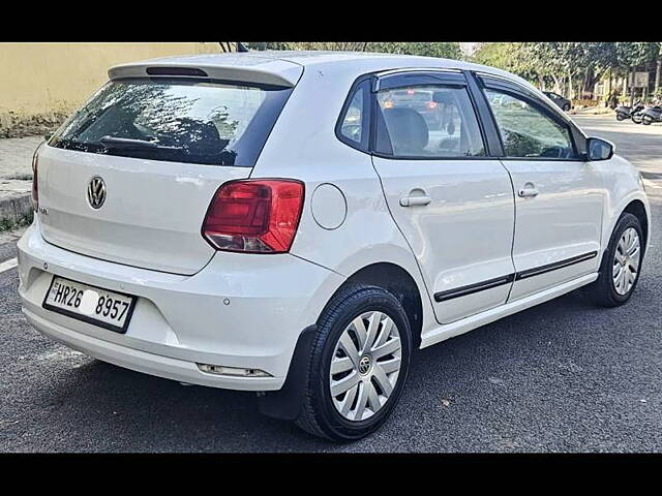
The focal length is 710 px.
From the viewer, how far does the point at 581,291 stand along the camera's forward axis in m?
5.21

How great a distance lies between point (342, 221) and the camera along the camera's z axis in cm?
294

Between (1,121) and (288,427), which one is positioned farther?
(1,121)

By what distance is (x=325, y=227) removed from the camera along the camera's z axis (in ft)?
9.40

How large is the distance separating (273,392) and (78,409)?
1053mm

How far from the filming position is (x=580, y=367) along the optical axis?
4.03m

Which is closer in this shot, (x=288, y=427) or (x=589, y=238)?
(x=288, y=427)

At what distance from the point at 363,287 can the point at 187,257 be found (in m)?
0.78

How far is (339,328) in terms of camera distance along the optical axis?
2.95 meters

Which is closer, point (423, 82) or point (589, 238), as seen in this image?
point (423, 82)

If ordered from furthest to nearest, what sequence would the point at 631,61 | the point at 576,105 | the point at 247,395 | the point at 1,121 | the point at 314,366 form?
the point at 576,105, the point at 631,61, the point at 1,121, the point at 247,395, the point at 314,366

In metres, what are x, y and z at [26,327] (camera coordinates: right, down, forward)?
(-1.87, 0.49, 4.38)

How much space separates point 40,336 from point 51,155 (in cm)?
142

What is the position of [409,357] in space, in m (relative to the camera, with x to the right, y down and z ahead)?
(0.37, 0.51, 3.34)

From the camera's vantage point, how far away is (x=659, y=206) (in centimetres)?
930

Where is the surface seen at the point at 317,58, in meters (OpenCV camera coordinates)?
(-0.06, -0.88, 3.29)

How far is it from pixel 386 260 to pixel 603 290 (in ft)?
8.14

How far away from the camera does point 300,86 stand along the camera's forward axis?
118 inches

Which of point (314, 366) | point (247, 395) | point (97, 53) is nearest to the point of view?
point (314, 366)

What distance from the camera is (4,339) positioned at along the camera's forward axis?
4180 mm

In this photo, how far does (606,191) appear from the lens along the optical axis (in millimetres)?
4727

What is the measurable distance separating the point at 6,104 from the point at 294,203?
11.6 metres

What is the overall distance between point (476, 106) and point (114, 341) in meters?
2.22
